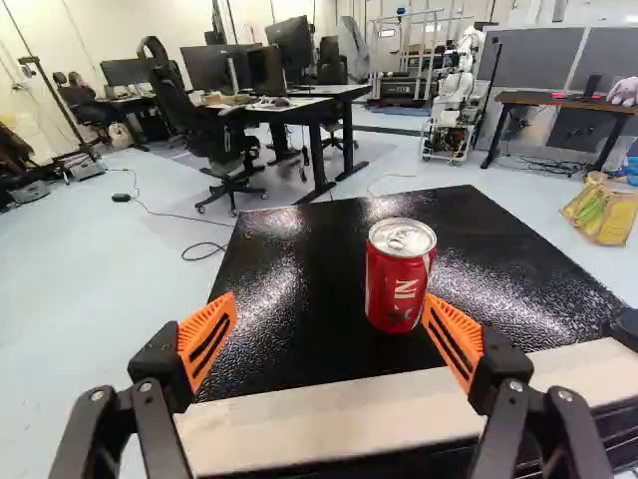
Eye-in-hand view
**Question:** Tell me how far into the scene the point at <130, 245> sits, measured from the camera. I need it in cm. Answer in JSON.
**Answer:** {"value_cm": 182.0}

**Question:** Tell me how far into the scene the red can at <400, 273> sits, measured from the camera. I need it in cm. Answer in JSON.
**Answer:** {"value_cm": 19.2}

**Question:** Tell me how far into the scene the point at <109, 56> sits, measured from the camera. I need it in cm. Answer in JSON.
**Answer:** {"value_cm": 392.0}

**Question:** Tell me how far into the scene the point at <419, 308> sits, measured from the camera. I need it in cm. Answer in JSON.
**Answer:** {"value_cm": 22.9}

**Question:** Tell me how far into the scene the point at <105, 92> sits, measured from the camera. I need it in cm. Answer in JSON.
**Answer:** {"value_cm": 389.9}

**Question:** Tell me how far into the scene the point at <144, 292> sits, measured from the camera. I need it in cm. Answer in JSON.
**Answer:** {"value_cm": 141.1}

